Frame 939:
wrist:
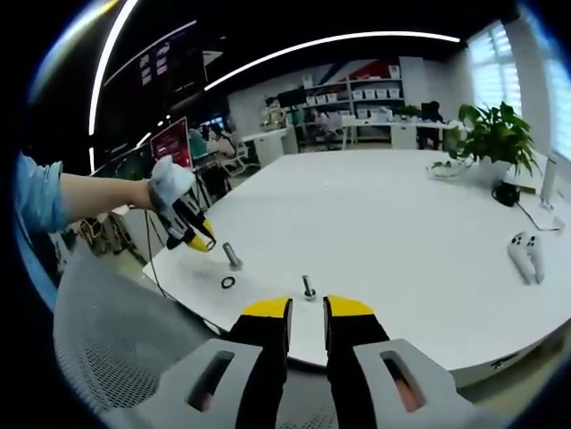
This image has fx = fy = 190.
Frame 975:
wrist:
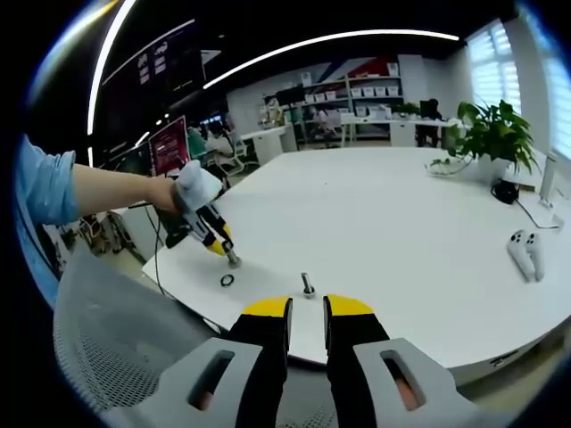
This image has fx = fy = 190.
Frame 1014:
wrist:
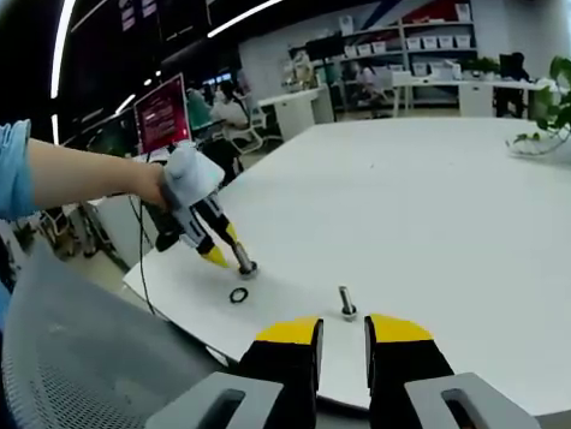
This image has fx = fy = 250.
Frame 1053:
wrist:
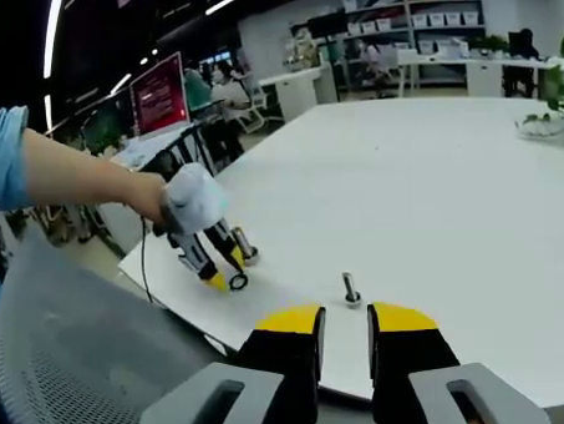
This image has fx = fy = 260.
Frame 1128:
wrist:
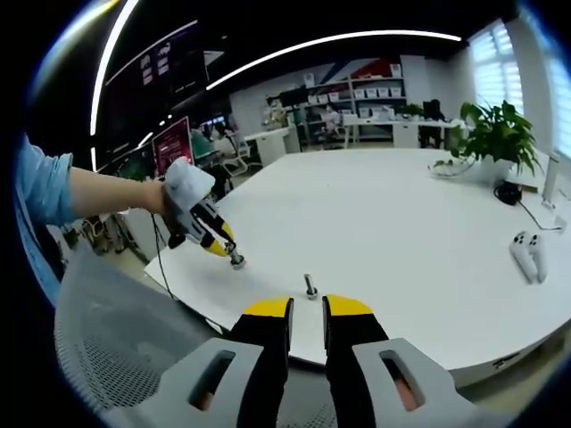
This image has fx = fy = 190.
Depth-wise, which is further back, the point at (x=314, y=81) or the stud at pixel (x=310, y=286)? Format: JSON {"result": "point at (x=314, y=81)"}
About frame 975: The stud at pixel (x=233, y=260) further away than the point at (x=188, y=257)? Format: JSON {"result": false}
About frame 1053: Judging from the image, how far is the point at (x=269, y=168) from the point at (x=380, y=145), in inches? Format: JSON {"result_in": 12.9}
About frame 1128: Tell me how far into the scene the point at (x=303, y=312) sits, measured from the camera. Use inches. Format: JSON {"result_in": 11.4}
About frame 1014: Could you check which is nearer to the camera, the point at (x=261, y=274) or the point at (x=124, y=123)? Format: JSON {"result": "point at (x=261, y=274)"}
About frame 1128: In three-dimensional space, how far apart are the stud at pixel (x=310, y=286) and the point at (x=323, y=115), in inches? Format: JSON {"result_in": 203.0}
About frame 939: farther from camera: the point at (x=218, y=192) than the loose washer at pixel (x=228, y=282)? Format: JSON {"result": true}
